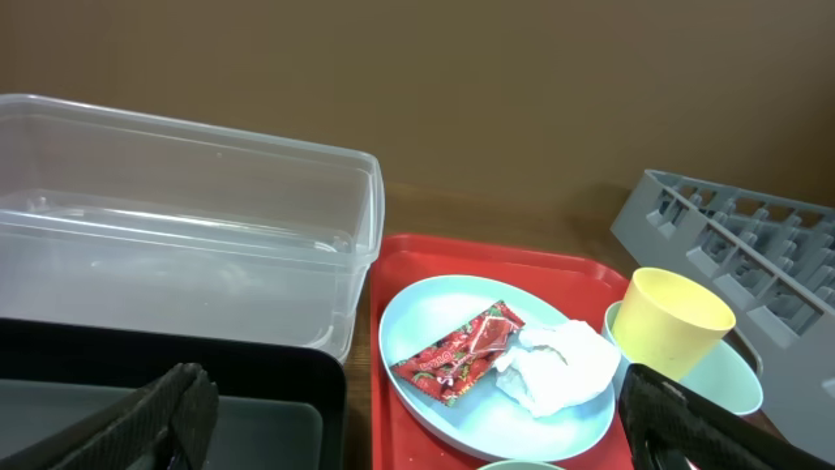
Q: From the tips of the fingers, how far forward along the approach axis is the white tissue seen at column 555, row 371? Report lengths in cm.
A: 16.1cm from the fingertips.
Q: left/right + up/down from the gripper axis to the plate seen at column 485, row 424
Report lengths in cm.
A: It's 4.7cm right and 17.2cm down in the gripper's frame.
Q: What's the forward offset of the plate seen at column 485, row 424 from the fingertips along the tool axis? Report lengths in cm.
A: About 13.3cm.
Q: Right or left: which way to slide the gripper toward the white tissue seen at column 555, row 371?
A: right
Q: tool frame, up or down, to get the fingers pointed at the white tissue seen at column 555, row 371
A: Shift down.
